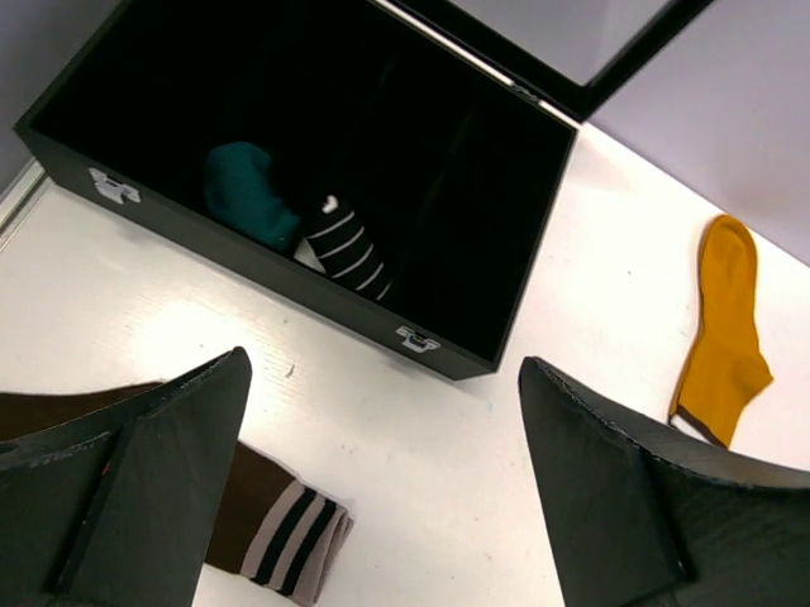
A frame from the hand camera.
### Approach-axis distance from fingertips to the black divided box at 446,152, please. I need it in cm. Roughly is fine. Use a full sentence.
Moving straight along its axis, the tool tip reaches the level of the black divided box at 446,152 after 31 cm.

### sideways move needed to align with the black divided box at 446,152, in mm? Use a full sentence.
With respect to the gripper tips, the lateral displacement of the black divided box at 446,152 is 40 mm right.

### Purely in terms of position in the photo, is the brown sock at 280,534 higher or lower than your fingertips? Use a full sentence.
In the photo, the brown sock at 280,534 appears lower than the fingertips.

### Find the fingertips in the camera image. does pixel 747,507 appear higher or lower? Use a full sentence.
In the camera image, pixel 747,507 appears lower than the fingertips.

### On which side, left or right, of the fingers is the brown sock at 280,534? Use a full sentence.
From the hand's current position, the brown sock at 280,534 is to the left.

